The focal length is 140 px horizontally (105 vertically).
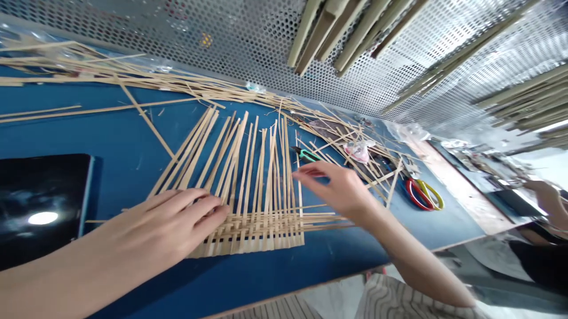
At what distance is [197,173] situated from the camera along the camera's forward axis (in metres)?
0.21

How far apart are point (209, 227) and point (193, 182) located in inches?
4.00

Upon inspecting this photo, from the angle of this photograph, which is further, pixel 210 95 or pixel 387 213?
pixel 210 95

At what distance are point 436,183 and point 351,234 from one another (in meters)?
0.49

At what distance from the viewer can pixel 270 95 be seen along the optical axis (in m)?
0.44

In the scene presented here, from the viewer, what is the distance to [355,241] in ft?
0.77

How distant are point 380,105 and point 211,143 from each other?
0.65 meters

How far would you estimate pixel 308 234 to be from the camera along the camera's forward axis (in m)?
0.21

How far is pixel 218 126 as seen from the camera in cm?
29.0

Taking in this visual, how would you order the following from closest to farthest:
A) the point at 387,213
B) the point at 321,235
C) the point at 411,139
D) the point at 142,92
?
the point at 387,213
the point at 321,235
the point at 142,92
the point at 411,139

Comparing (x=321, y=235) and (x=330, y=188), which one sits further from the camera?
(x=321, y=235)

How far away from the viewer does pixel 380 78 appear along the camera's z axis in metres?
0.46

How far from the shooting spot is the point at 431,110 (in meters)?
0.66

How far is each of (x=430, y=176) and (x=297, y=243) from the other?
23.61 inches

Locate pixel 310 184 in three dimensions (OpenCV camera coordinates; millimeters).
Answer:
(33, 47, 192)

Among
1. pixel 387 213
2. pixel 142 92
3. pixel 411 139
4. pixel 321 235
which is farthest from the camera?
pixel 411 139

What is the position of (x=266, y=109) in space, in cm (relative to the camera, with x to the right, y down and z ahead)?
(-5.5, -18.7, 39.2)

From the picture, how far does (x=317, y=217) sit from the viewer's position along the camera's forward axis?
0.23m

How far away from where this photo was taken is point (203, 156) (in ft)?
0.76

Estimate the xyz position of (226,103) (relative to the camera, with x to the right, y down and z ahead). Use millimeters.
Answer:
(-147, -181, 343)

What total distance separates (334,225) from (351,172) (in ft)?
0.46

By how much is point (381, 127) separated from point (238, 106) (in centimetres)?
60.0
